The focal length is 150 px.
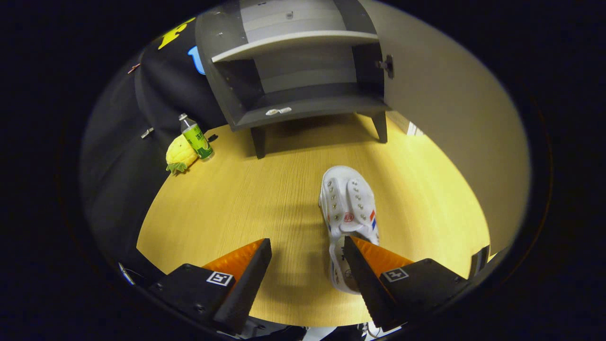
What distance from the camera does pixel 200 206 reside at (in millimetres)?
308

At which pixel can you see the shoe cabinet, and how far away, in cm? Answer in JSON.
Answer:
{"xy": [293, 71], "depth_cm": 41.1}

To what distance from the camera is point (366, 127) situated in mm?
408

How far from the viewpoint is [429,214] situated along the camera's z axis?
20.4 centimetres

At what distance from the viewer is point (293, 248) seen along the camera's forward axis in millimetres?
218

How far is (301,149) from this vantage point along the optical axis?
1.252 feet

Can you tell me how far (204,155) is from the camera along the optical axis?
42.7 centimetres

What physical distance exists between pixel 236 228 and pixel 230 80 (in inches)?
14.38

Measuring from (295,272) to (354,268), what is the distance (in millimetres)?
129

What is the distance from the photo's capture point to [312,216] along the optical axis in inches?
9.95

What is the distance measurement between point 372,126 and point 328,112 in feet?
0.685

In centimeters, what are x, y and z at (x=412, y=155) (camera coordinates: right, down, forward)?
(25.0, -5.8, 30.6)

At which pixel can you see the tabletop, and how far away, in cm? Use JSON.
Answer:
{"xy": [246, 203], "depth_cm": 29.4}

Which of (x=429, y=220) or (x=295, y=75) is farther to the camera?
(x=295, y=75)

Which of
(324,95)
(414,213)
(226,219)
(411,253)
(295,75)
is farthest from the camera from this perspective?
(295,75)

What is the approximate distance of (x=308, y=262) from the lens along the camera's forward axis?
0.649ft

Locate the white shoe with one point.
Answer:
(348, 208)

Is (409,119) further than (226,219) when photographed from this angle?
No

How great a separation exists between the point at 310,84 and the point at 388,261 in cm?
57.1

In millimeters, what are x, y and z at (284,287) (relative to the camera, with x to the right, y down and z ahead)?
(-33, 189, 172)

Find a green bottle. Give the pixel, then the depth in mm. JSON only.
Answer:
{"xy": [196, 137], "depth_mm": 376}
